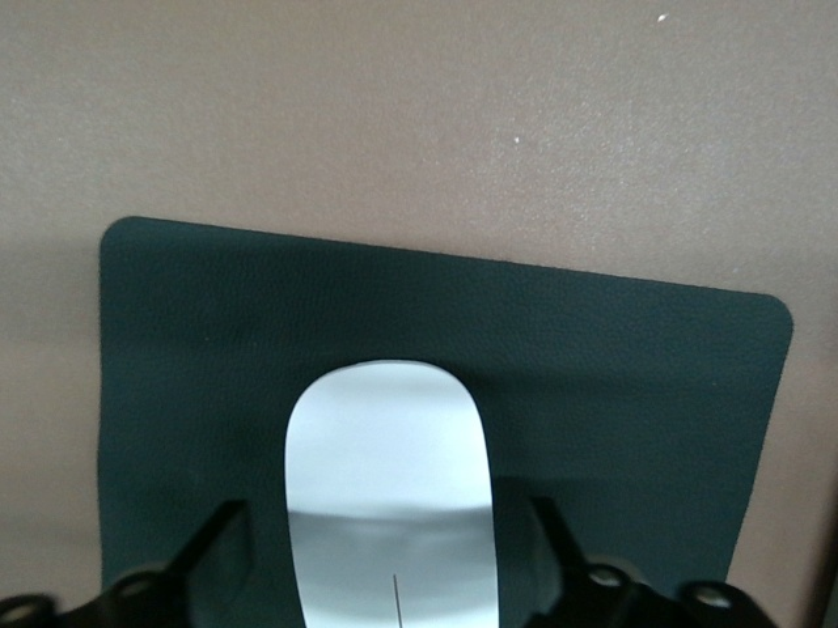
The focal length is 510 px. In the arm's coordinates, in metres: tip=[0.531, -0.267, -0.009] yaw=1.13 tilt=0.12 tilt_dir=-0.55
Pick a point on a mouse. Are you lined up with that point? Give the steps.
Mouse: at (388, 483)
Spot straight below the gripper: (391, 511)
Gap right in the picture ≈ 0.001 m
Gap up in the picture ≈ 0.021 m
Picture right, in the arm's axes = (cos(yaw), sin(yaw)) = (cos(1.13), sin(1.13)) = (0.427, 0.904)
Picture up, in the arm's axes = (-sin(yaw), cos(yaw)) = (-0.904, 0.427)
Move = gap right × picture right + gap up × picture up = 0.001 × (0.427, 0.904) + 0.021 × (-0.904, 0.427) = (-0.019, 0.010) m
New position = tip + move = (0.531, -0.267) + (-0.019, 0.010) = (0.512, -0.257) m
Length of the move = √((-0.019)² + 0.010²) = 0.021 m
Lined up (within 0.02 m)? 0.021 ≥ 0.02, so no
